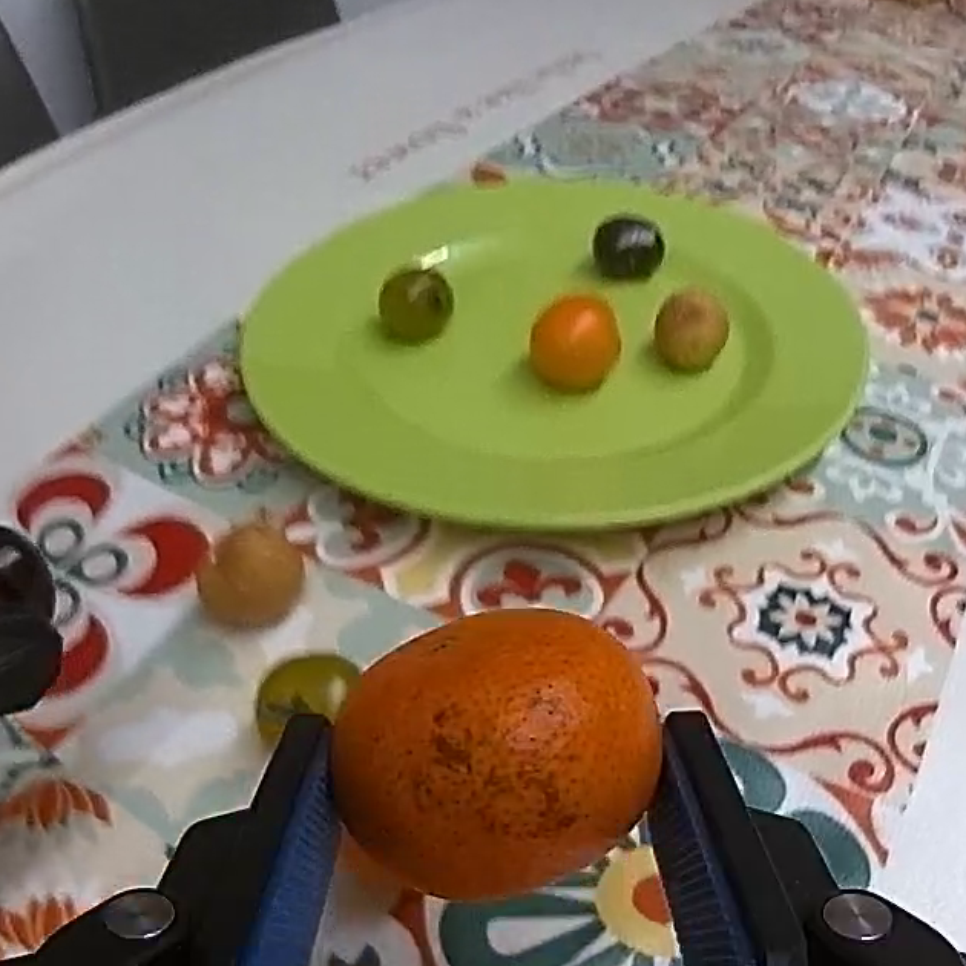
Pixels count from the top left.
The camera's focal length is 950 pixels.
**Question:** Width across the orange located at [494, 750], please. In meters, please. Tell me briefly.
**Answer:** My estimate is 0.040 m.

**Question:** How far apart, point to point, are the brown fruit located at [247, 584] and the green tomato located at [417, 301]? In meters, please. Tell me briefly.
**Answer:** 0.137 m

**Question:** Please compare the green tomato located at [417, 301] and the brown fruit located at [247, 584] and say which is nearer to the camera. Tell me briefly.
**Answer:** Closer: the brown fruit

